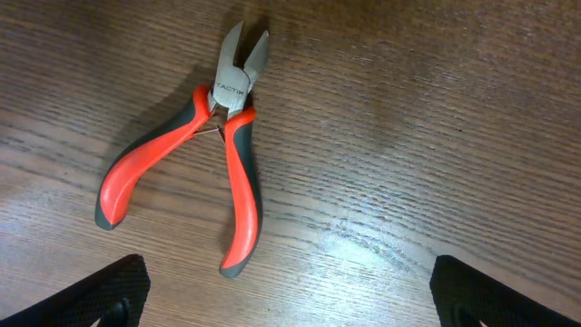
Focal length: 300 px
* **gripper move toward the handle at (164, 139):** 4.8 centimeters left, then 3.2 centimeters up, then 3.5 centimeters forward
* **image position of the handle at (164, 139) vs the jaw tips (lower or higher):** higher
